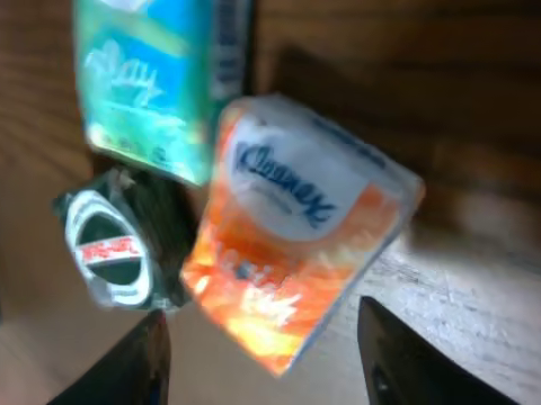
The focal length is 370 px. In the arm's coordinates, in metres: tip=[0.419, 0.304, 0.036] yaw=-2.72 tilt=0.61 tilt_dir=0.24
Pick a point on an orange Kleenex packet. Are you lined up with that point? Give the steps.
Orange Kleenex packet: at (296, 214)
Where the gripper would land if lowered straight down: (277, 310)
Offset right in the picture ≈ 0.004 m
Offset up in the picture ≈ 0.030 m
Picture right, in the arm's axes = (cos(yaw), sin(yaw)) = (cos(-2.72), sin(-2.72)) = (-0.912, -0.409)
Picture up, in the arm's axes = (-sin(yaw), cos(yaw)) = (0.409, -0.912)
Move = offset right × picture right + offset up × picture up = 0.004 × (-0.912, -0.409) + 0.030 × (0.409, -0.912) = (0.009, -0.029) m
New position = tip + move = (0.419, 0.304) + (0.009, -0.029) = (0.428, 0.275) m
Length of the move = √(0.009² + (-0.029)²) = 0.030 m
Lined up (within 0.02 m)? 0.030 ≥ 0.02, so no
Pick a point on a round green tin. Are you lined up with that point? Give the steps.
Round green tin: at (112, 244)
Where the gripper would land if lowered straight down: (277, 310)
Offset right in the picture ≈ -0.088 m
Offset up in the picture ≈ -0.006 m, ignoring height (the point only appears above the landing spot because of the viewpoint)
Picture right, in the arm's axes = (cos(yaw), sin(yaw)) = (cos(-2.72), sin(-2.72)) = (-0.912, -0.409)
Picture up, in the arm's axes = (-sin(yaw), cos(yaw)) = (0.409, -0.912)
Move = offset right × picture right + offset up × picture up = -0.088 × (-0.912, -0.409) + (-0.006) × (0.409, -0.912) = (0.078, 0.041) m
New position = tip + move = (0.419, 0.304) + (0.078, 0.041) = (0.497, 0.345) m
Length of the move = √(0.078² + 0.041²) = 0.088 m
Lined up (within 0.02 m)? 0.088 ≥ 0.02, so no
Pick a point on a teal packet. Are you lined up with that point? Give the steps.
Teal packet: at (149, 78)
Where the gripper would land if lowered straight down: (277, 310)
Offset right in the picture ≈ -0.042 m
Offset up in the picture ≈ 0.063 m
Picture right, in the arm's axes = (cos(yaw), sin(yaw)) = (cos(-2.72), sin(-2.72)) = (-0.912, -0.409)
Picture up, in the arm's axes = (-sin(yaw), cos(yaw)) = (0.409, -0.912)
Move = offset right × picture right + offset up × picture up = -0.042 × (-0.912, -0.409) + 0.063 × (0.409, -0.912) = (0.064, -0.040) m
New position = tip + move = (0.419, 0.304) + (0.064, -0.040) = (0.483, 0.264) m
Length of the move = √(0.064² + (-0.040)²) = 0.075 m
Lined up (within 0.02 m)? 0.075 ≥ 0.02, so no
